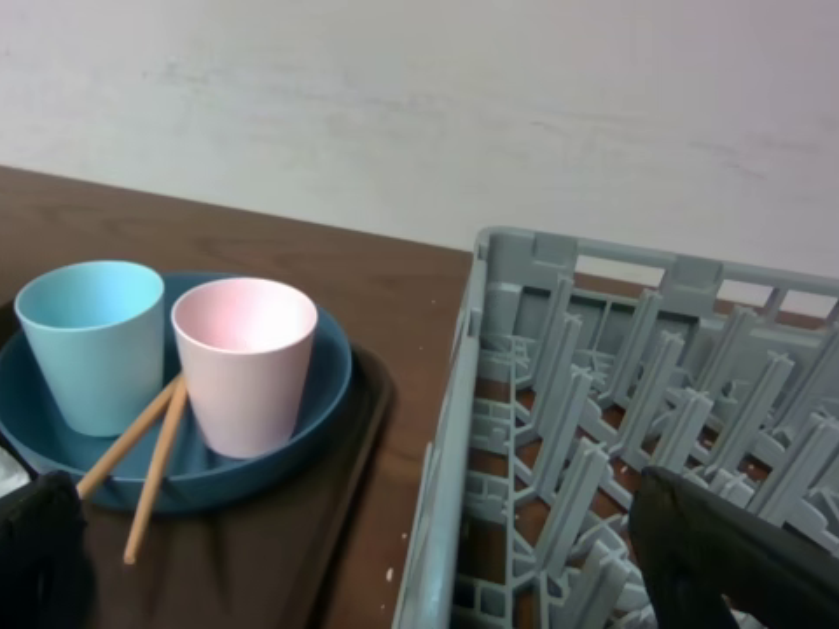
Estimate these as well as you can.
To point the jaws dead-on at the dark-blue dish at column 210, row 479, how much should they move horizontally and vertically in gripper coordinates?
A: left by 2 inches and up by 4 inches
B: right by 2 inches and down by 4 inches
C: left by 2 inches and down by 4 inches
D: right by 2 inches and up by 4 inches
C
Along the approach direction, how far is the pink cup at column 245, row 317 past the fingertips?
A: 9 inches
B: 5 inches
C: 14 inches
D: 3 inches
A
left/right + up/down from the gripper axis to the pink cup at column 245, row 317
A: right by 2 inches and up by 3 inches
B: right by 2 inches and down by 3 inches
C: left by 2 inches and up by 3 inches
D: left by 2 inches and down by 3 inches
D
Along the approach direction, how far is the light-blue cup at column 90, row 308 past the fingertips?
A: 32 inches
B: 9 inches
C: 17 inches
B
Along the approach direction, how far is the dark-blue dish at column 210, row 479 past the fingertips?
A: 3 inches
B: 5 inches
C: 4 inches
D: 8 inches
B
